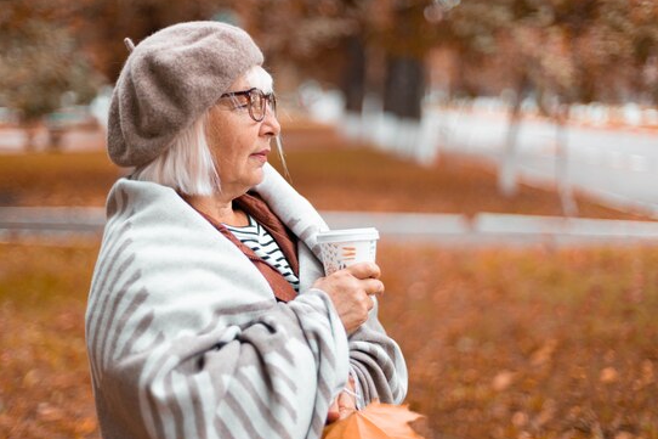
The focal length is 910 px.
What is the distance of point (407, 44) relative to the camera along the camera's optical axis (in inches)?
635

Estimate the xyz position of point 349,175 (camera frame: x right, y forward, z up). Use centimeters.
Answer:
(43, 1924, 93)

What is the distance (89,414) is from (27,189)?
8.38 meters

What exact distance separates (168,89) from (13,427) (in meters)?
3.98

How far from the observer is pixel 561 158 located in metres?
11.0

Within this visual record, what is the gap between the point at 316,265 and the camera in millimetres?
2355

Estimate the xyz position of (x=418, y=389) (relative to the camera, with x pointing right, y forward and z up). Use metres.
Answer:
(0.61, 6.22, -1.17)

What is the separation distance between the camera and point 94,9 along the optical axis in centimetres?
1310

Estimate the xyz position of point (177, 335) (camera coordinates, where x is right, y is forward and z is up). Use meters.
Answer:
(-0.32, 1.90, -0.24)

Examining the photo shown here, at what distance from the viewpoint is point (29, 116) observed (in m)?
10.5

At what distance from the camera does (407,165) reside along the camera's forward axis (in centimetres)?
2214

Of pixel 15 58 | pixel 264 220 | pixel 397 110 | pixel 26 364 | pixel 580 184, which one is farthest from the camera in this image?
pixel 397 110

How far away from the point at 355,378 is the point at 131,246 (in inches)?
25.1

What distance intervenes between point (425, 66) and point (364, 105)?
1187cm

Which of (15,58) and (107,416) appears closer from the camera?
(107,416)

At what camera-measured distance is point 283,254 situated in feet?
7.83

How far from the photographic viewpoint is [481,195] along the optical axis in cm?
1555

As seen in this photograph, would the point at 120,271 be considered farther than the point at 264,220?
No

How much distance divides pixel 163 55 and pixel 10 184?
36.5 feet

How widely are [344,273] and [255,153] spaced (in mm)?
378

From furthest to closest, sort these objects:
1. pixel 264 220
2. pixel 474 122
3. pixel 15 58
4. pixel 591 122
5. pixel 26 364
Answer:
pixel 474 122
pixel 591 122
pixel 15 58
pixel 26 364
pixel 264 220

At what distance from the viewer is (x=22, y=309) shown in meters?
7.48

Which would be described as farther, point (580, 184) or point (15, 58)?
point (580, 184)
